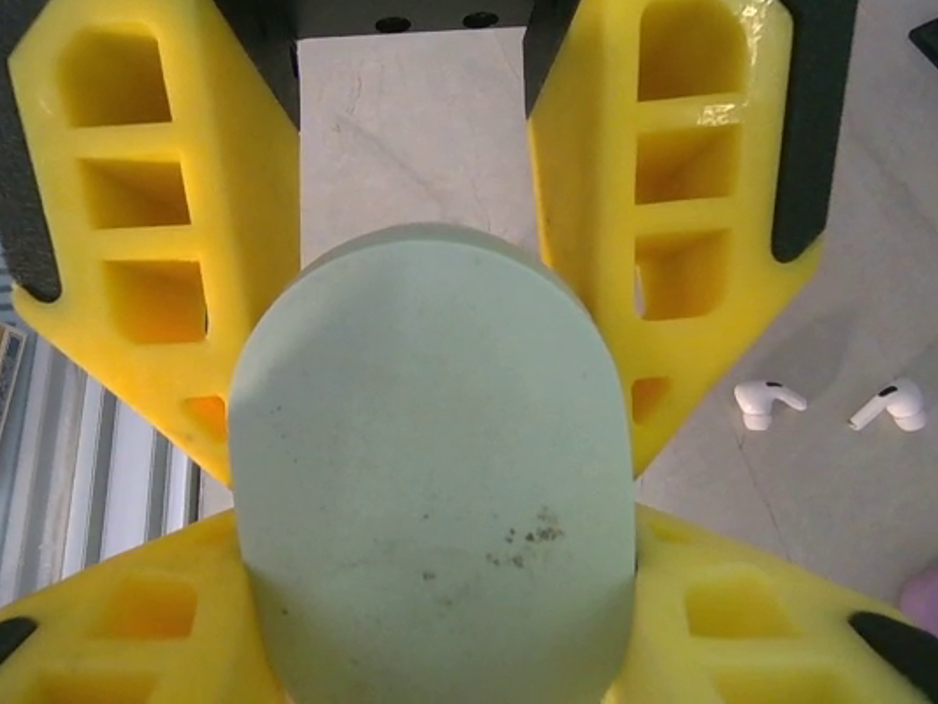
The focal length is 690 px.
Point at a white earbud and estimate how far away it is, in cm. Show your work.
Location: (756, 397)
Edges: (742, 411), (789, 388)
Apparent span = sqrt((789 - 742)**2 + (411 - 388)**2) = 52 px
Real span ~ 2.4 cm
Distance from the camera = focal length * real span / apparent span = 690 * 2.4 / 52 = 31.8 cm
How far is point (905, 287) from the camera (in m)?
0.335
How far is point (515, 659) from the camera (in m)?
0.068
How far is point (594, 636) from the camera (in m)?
0.070
